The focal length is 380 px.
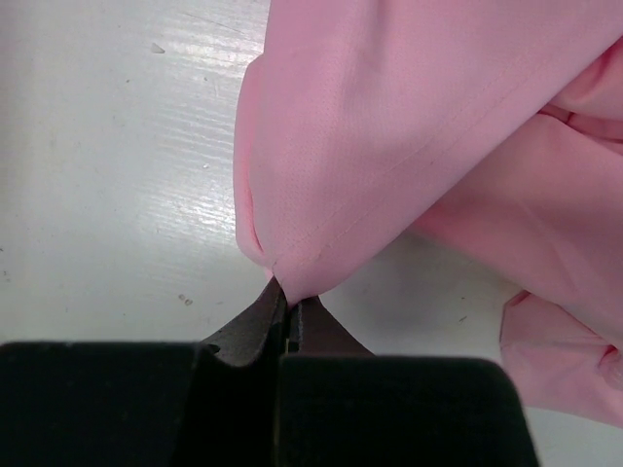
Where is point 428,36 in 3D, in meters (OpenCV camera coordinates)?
(0.046, -0.078, 0.147)

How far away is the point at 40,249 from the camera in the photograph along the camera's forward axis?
23.3cm

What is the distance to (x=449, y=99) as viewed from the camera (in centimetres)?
15.0

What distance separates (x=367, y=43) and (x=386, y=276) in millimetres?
127

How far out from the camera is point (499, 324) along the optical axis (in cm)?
22.3

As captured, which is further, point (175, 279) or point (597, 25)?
point (175, 279)

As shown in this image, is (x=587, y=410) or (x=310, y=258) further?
(x=587, y=410)

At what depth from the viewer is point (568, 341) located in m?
0.196

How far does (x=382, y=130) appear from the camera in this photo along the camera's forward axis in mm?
144

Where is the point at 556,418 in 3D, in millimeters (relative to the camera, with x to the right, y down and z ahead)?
(154, 114, 236)

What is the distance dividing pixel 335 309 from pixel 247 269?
0.189ft

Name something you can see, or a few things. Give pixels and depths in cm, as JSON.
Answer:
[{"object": "pink t-shirt", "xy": [389, 146], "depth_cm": 14.6}]

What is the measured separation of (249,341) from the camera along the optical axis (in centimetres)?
8.1

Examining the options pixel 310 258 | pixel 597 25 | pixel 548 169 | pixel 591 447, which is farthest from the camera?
pixel 591 447

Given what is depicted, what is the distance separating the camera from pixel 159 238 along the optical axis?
0.739 feet

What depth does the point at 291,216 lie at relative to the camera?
135 millimetres

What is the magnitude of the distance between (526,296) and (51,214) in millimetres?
282

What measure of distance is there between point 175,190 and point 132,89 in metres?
0.059
